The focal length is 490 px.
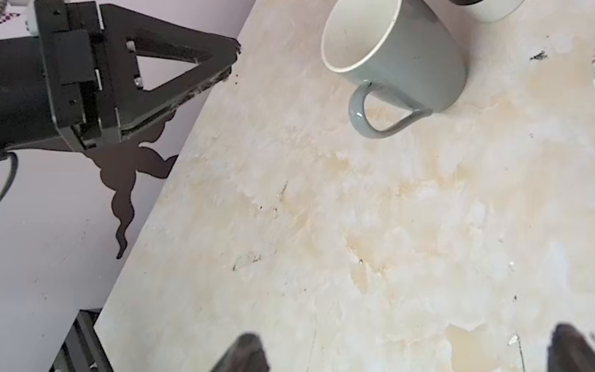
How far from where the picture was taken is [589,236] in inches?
10.55

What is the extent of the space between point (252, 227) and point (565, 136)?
0.340m

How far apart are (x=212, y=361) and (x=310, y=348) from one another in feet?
0.448

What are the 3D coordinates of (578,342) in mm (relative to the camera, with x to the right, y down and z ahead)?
(50, 26, 85)

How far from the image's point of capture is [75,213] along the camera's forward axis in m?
0.797

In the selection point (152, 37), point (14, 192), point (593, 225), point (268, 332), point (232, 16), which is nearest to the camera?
point (593, 225)

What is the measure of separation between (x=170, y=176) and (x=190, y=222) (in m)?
0.121

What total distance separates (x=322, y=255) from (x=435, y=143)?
0.137 m

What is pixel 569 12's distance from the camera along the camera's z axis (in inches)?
12.37

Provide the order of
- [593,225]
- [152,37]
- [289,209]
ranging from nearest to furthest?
1. [593,225]
2. [152,37]
3. [289,209]

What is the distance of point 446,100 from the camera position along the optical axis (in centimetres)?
37.0

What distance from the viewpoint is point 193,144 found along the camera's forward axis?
74.3 cm

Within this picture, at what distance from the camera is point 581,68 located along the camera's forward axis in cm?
29.6

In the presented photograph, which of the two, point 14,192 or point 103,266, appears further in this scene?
point 103,266

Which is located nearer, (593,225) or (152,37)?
(593,225)

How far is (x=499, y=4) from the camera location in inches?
13.68

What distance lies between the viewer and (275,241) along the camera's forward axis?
0.511 meters

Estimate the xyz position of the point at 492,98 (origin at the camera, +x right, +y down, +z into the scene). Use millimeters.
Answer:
(148, -61, 350)

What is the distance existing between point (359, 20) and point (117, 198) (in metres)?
0.562

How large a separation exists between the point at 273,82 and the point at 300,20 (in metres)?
0.085

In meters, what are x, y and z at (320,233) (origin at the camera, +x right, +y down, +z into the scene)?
(0.024, 0.036, 0.463)

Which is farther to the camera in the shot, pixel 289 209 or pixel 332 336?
pixel 289 209

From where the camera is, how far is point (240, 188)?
599 millimetres
